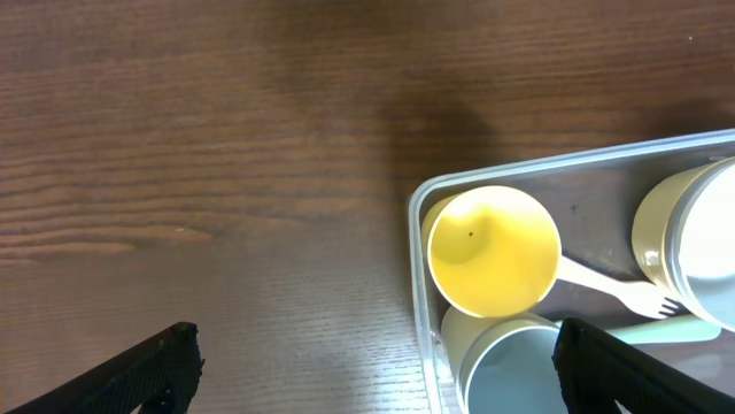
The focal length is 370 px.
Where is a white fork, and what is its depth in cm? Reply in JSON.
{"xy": [641, 294], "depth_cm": 30.4}
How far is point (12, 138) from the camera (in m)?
0.281
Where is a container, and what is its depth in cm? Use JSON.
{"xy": [590, 184], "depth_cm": 30.1}
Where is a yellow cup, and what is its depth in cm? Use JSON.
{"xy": [490, 240], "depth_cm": 27.2}
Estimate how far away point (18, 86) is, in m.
0.279
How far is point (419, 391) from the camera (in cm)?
30.7
